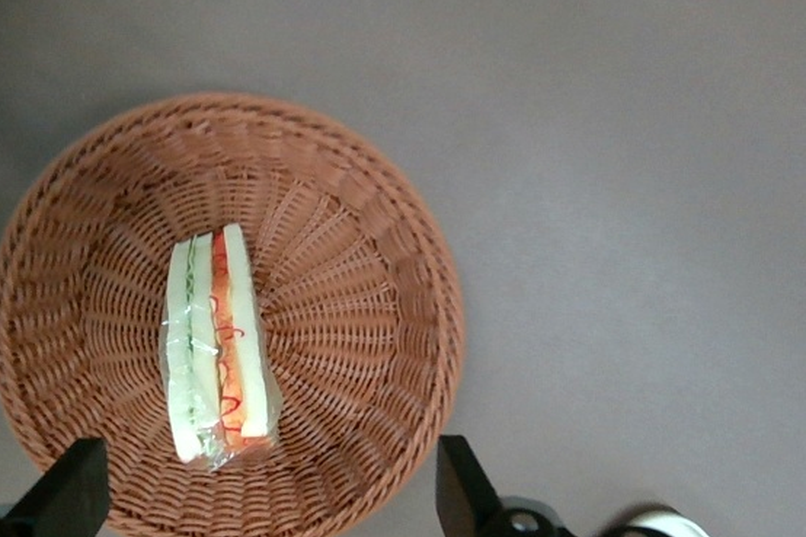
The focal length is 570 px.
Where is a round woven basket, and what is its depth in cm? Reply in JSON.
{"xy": [355, 278], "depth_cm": 38.4}
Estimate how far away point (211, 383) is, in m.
0.290
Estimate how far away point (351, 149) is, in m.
0.333
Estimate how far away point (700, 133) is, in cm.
38.4
